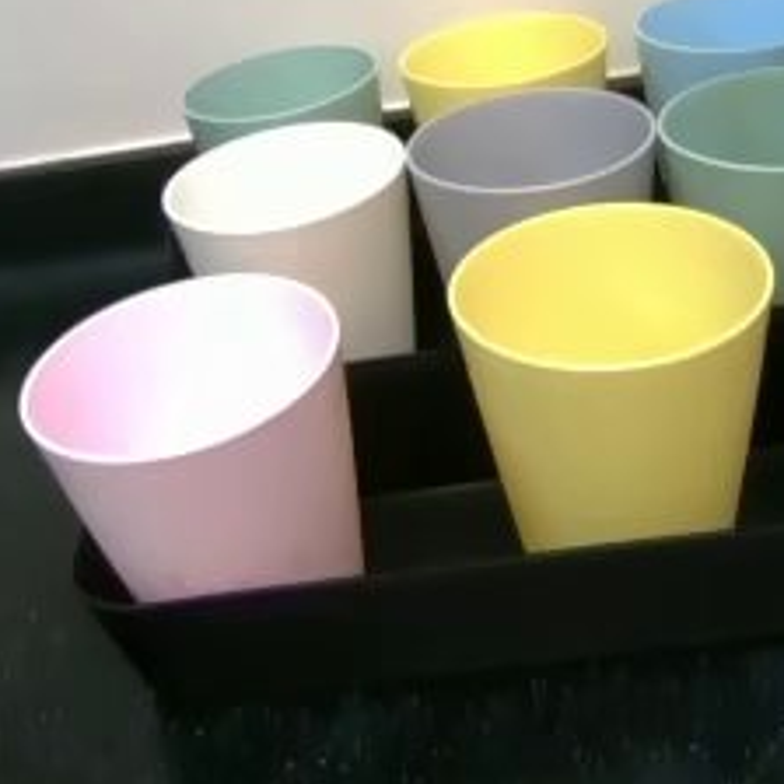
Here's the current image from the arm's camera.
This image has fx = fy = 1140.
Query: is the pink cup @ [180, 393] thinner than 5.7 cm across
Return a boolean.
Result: false
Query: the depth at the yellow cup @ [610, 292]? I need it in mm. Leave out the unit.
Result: 321
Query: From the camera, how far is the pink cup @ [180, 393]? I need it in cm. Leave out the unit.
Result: 31.3
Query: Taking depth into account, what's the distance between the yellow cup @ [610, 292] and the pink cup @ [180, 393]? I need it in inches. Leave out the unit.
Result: 4.9
